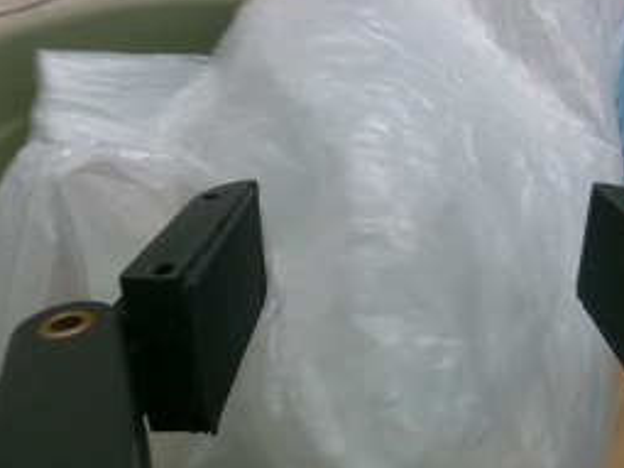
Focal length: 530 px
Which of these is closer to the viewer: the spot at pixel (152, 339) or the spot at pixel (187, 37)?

the spot at pixel (152, 339)

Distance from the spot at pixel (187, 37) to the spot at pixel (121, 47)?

3 cm

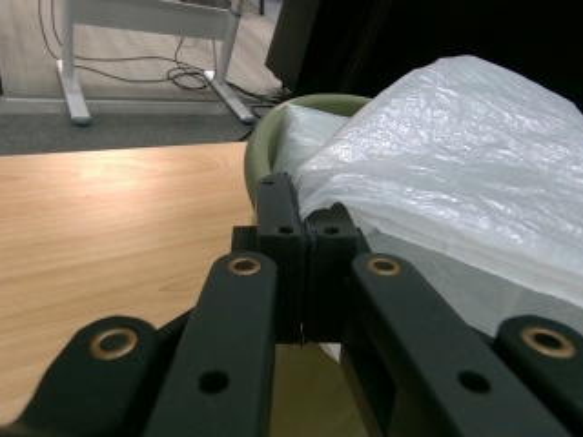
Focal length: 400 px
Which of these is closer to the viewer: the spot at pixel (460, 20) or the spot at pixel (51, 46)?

the spot at pixel (460, 20)

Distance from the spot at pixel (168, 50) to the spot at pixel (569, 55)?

195 cm

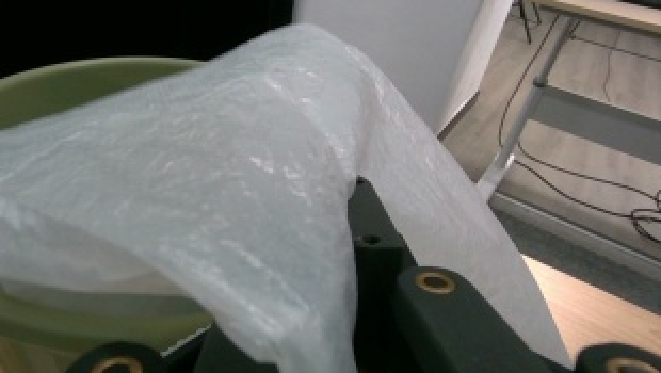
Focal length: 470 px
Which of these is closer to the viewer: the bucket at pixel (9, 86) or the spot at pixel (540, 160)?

the bucket at pixel (9, 86)

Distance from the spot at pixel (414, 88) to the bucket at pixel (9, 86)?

174 cm

